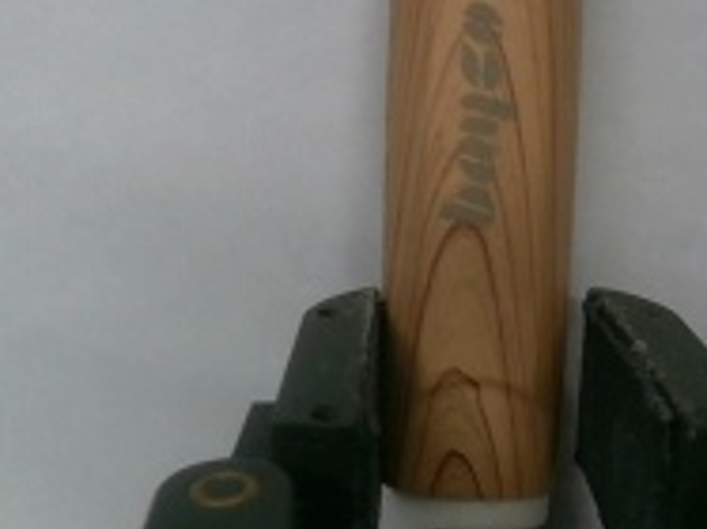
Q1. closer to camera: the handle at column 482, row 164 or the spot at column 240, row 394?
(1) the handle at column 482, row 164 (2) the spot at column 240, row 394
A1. 1

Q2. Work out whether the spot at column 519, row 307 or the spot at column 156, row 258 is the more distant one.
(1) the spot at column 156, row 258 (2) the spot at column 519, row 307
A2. 1

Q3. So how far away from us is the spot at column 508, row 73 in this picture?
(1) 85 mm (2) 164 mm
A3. 1

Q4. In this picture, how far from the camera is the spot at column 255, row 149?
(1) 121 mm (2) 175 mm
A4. 1

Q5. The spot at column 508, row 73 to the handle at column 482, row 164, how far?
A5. 10 mm

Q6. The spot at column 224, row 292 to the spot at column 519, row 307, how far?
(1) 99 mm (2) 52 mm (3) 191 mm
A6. 2

